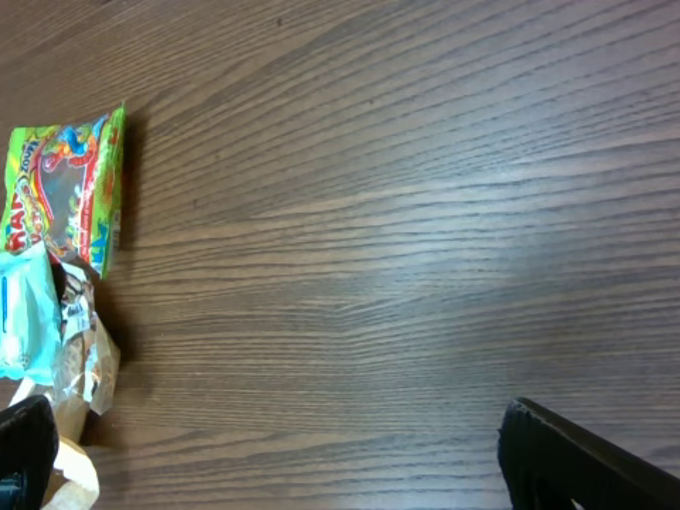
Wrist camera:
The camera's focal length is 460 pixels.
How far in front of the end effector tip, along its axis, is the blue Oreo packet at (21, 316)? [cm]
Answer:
27.0 cm.
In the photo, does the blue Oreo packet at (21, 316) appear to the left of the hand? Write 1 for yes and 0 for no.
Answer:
1
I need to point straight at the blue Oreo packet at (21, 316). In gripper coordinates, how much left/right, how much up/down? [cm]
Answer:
Left by 22.5 cm / down by 14.7 cm.
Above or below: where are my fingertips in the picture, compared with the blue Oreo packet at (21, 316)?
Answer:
Below.
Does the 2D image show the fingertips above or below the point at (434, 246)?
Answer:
Below.
